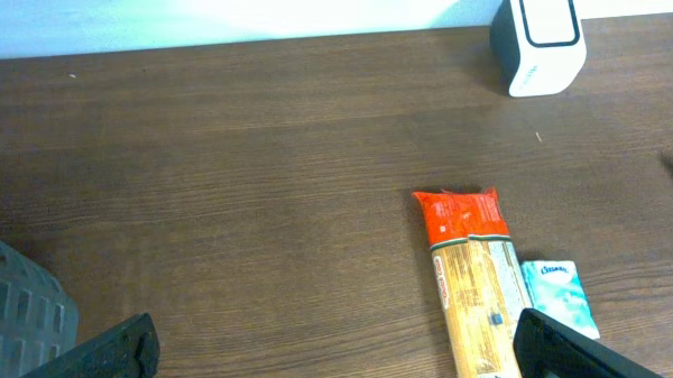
**How far ahead of your fingertips is the grey basket located at column 27, row 309, counting only the way the gripper faces (cm)?**
12.7 centimetres

**Is the grey basket located at column 27, row 309 left or right of the gripper, and by how much (cm)?**
left by 22.3 centimetres

